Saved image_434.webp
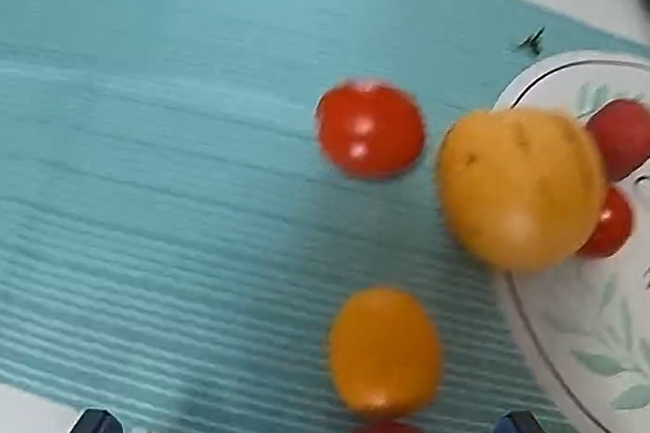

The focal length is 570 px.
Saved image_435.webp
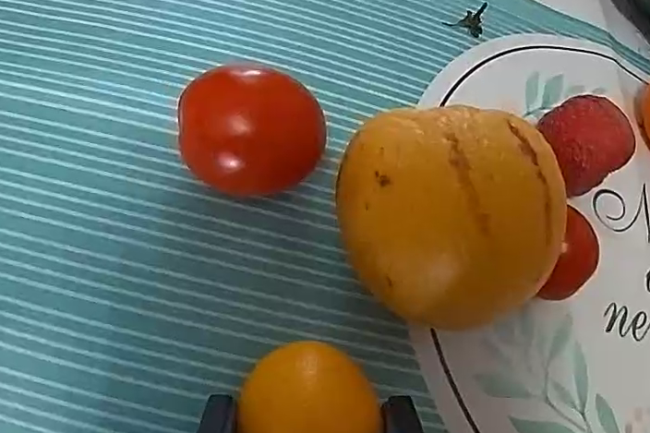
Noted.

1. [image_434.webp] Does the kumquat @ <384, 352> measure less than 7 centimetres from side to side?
yep
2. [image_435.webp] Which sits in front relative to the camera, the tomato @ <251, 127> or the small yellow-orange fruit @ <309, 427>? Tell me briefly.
That would be the small yellow-orange fruit.
